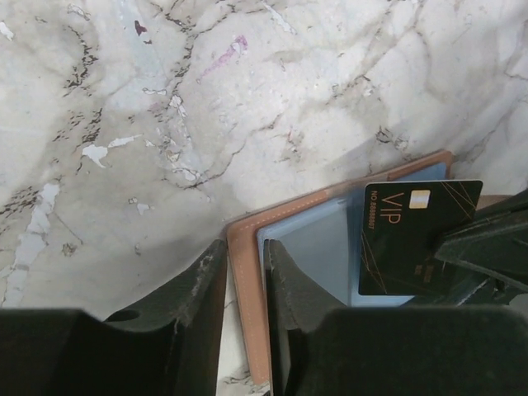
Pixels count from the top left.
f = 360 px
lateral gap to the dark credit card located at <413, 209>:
83 mm to the right
